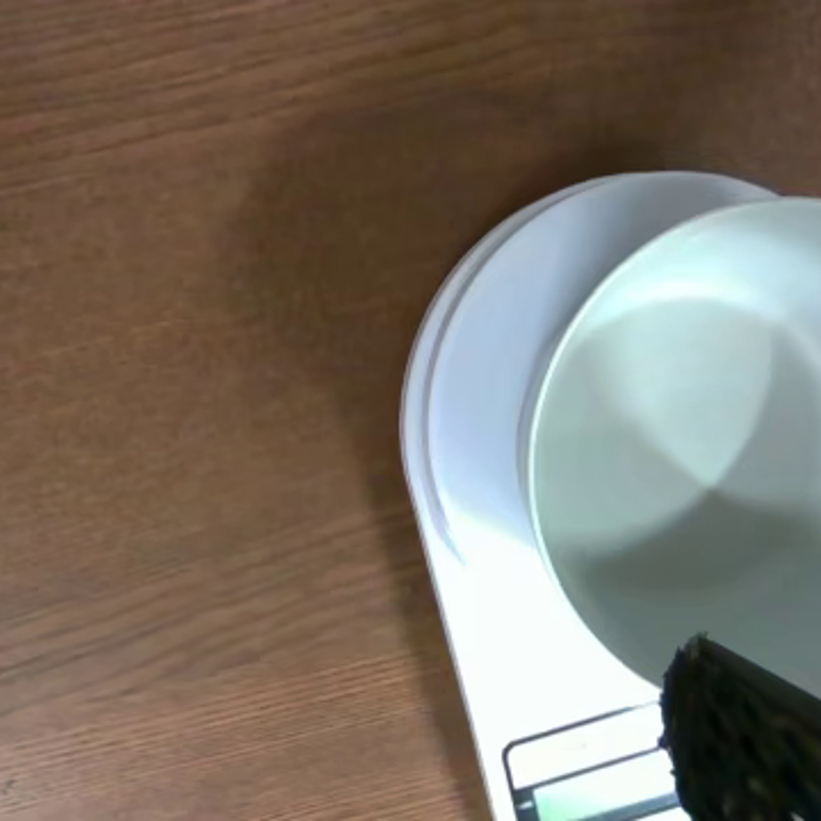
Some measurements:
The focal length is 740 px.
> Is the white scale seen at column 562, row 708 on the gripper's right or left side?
right
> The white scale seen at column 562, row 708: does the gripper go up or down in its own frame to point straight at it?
down
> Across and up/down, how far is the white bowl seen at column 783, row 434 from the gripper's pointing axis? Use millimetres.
130mm right; 27mm down
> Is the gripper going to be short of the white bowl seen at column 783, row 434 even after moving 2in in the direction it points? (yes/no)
yes
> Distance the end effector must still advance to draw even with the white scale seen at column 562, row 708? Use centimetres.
9.8cm
